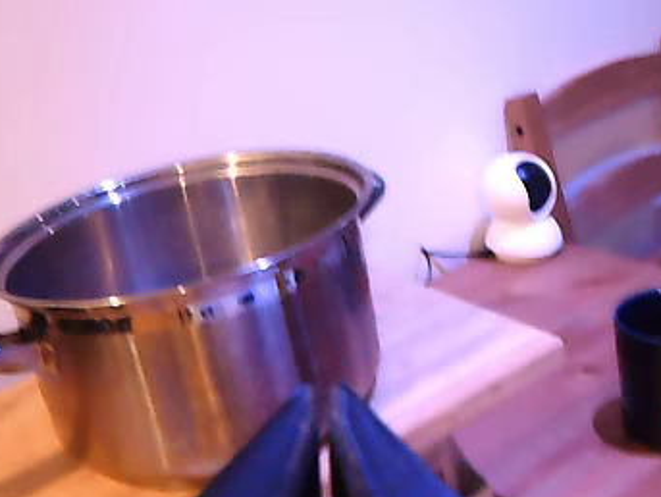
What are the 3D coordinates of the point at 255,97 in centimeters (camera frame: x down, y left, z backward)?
(-14.6, 7.2, -83.0)

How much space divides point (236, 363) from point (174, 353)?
0.108 feet

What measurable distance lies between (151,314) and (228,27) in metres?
0.44

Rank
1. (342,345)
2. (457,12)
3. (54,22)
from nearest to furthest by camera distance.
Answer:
(342,345) < (54,22) < (457,12)

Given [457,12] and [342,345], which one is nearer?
[342,345]

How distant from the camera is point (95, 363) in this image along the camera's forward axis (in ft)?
1.45

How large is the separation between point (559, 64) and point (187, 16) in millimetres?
519

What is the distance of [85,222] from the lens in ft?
1.94

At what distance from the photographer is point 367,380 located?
1.737ft

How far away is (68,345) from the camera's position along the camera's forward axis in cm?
44.3

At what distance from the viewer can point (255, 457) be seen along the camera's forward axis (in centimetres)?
10.6

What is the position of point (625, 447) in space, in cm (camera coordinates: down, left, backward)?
(15.1, -22.3, -67.5)

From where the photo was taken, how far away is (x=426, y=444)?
51.9cm

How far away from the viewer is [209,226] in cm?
62.4

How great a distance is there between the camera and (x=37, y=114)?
0.70m

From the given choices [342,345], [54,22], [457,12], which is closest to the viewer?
[342,345]

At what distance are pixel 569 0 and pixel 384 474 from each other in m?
1.07

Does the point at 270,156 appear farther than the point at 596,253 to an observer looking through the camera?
No

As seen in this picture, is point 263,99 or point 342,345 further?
point 263,99

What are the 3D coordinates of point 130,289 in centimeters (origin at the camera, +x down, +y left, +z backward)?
(2.9, 14.1, -60.8)

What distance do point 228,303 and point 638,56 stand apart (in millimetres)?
920

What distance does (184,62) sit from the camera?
777 mm

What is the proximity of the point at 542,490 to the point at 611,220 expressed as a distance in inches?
23.05
